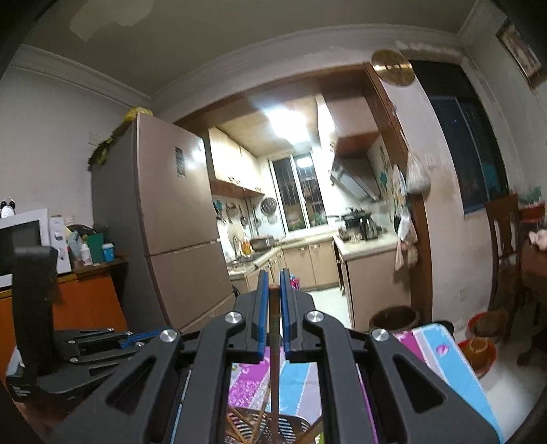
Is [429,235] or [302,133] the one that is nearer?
[429,235]

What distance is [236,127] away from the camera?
2278mm

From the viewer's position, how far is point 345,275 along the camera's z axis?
1.662 m

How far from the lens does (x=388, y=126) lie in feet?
3.929

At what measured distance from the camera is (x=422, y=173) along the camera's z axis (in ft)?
3.402

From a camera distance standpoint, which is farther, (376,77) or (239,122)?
(239,122)

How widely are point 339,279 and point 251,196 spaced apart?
74.16 inches

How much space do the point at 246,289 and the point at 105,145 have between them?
150.9cm

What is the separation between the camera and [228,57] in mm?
1314

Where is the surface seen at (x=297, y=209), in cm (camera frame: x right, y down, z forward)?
(38.6, -28.3, 360.0)

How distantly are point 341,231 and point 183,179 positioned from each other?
6.083 feet

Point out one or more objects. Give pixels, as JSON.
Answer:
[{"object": "brown chopstick", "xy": [274, 362]}]

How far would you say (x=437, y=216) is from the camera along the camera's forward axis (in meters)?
1.069

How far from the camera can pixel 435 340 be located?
0.380 m

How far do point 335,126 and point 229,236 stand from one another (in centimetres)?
192.0

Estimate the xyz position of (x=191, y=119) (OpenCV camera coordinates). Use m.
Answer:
(-0.671, -0.858, 1.444)

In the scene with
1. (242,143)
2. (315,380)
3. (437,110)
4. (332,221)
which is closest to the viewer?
(315,380)

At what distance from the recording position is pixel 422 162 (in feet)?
3.518
